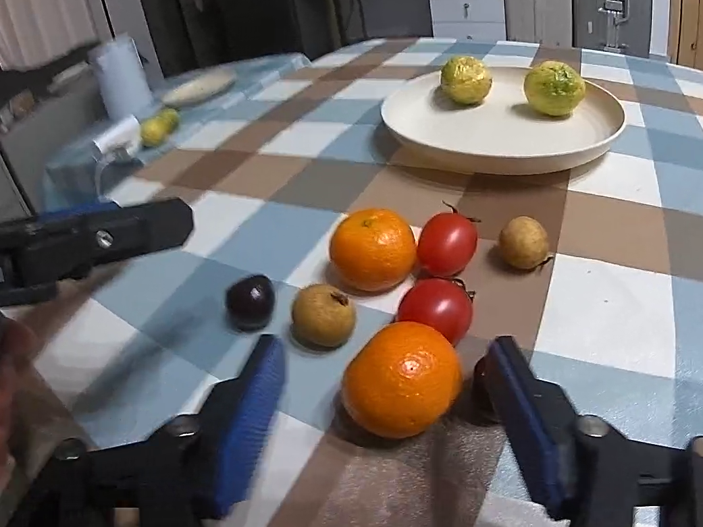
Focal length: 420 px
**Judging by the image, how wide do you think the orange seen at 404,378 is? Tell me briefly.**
I'd put it at 4.0 cm.

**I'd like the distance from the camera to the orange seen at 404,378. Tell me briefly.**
It's roughly 12.2 cm from the lens.

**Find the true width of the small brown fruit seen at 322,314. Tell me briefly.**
Around 2.7 cm across.

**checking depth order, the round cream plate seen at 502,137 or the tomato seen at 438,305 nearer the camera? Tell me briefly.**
The nearer one is the tomato.

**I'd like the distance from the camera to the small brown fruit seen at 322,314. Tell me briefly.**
16.7 cm from the camera.

